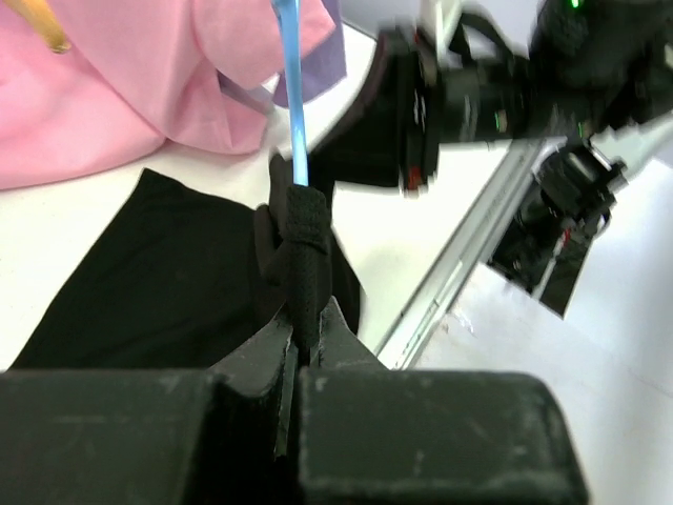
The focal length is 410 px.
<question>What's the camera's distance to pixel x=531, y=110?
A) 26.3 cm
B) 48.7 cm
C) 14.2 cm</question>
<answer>A) 26.3 cm</answer>
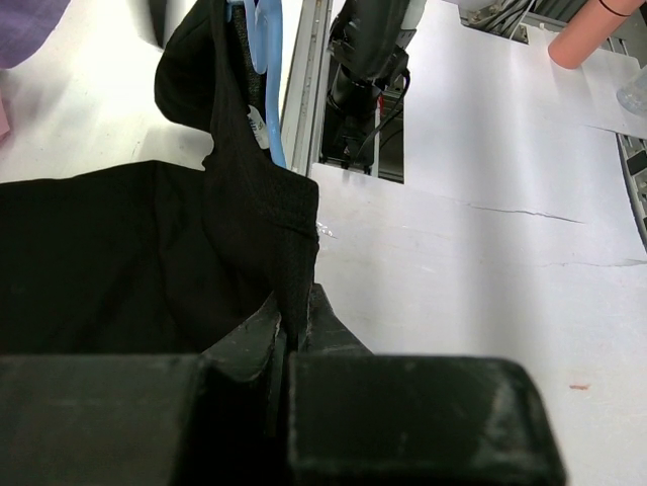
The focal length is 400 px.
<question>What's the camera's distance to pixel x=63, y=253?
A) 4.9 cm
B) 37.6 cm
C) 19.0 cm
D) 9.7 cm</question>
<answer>B) 37.6 cm</answer>
